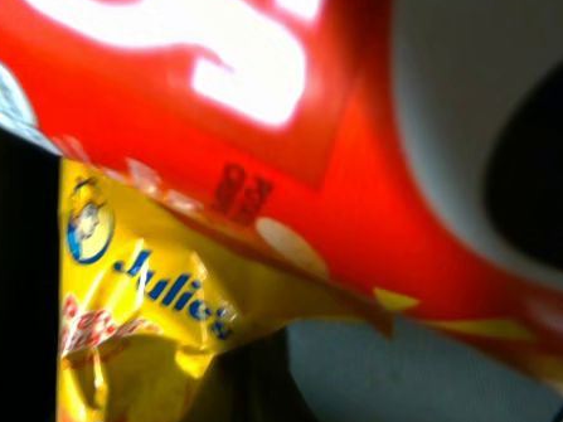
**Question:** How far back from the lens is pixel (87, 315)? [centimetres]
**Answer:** 6.8 cm

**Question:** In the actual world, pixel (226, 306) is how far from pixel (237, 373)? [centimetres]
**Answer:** 1.4 cm

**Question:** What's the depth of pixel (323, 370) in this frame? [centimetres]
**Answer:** 11.7 cm

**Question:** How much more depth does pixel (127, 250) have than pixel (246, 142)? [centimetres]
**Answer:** 2.5 cm

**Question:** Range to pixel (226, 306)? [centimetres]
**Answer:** 6.6 cm

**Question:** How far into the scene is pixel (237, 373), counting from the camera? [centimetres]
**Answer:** 7.1 cm

